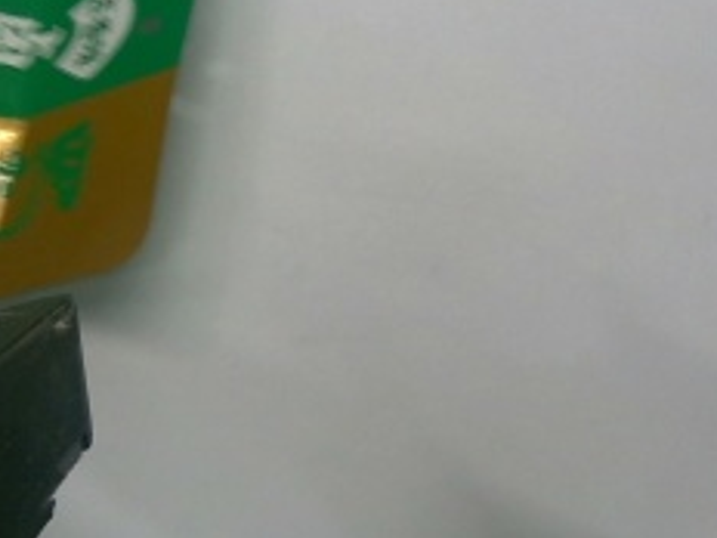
For this image, determine the depth of pixel (183, 171).
Answer: about 7.6 inches
Does pixel (7, 533) fall at a range of less than 2 inches from the camera?
Answer: no
Figure out the depth difference between pixel (208, 125) and the closer pixel (715, 375)
Answer: about 1.8 inches
Check which of pixel (431, 378) and pixel (598, 63) is farther from the camera.
Answer: pixel (598, 63)
Range to pixel (653, 233)?
Answer: about 7.0 inches
Measure how far pixel (183, 171) and pixel (715, 375) are from each other.
Answer: about 5.8 inches
